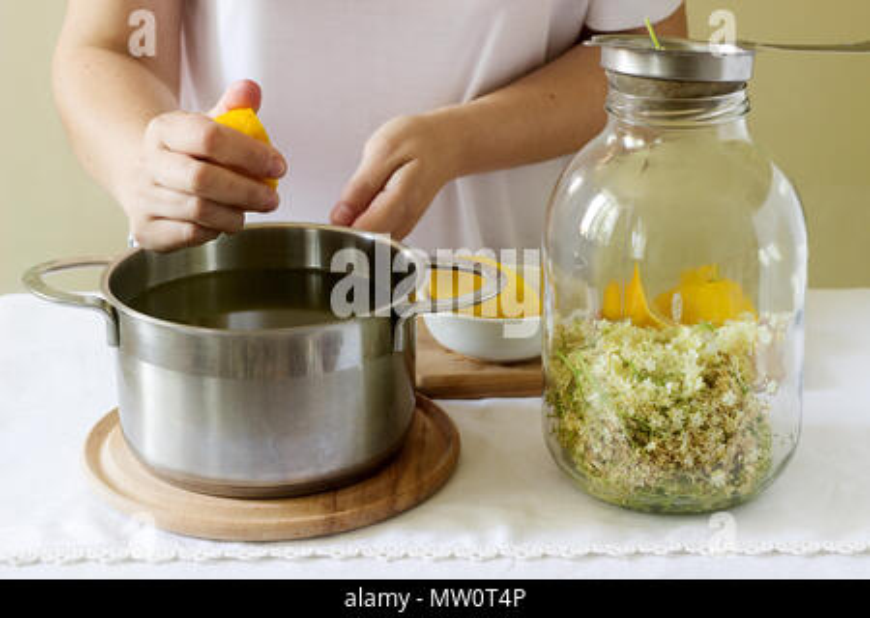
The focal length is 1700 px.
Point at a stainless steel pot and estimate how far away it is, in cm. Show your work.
Location: (256, 364)
Opposite edges: (28, 286), (499, 290)
Apparent size = √((499 − 28)² + (290 − 286)²) = 471 px
Real size ≈ 27.5 cm
Distance from the camera = focal length × real size / apparent size = 1700 × 27.5 / 471 = 99.3 cm
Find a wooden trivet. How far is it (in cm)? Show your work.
Location: (275, 512)
Opposite edges: (101, 493), (449, 477)
Apparent size = √((449 − 101)² + (493 − 477)²) = 348 px
Real size ≈ 20.8 cm
Distance from the camera = focal length × real size / apparent size = 1700 × 20.8 / 348 = 101.6 cm
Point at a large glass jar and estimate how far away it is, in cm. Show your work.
Location: (675, 288)
Opposite edges: (671, 508), (675, 41)
Apparent size = √((675 − 671)² + (508 − 41)²) = 467 px
Real size ≈ 28.0 cm
Distance from the camera = focal length × real size / apparent size = 1700 × 28.0 / 467 = 101.9 cm
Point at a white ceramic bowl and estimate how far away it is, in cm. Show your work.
Location: (490, 333)
Opposite edges: (434, 337), (540, 327)
Apparent size = √((540 − 434)² + (337 − 327)²) = 106 px
Real size ≈ 7.5 cm
Distance from the camera = focal length × real size / apparent size = 1700 × 7.5 / 106 = 120.3 cm
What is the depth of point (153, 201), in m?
1.059
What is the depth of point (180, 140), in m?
1.032
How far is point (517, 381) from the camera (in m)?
1.183
